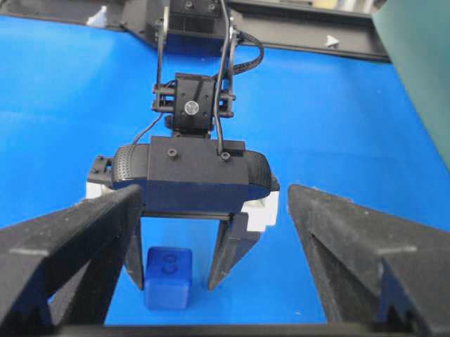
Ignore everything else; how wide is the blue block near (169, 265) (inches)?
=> About 1.4 in, judging by the image.
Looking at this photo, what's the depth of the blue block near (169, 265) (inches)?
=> I'd estimate 14.5 in.
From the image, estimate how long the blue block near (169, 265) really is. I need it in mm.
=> Roughly 51 mm at its longest.
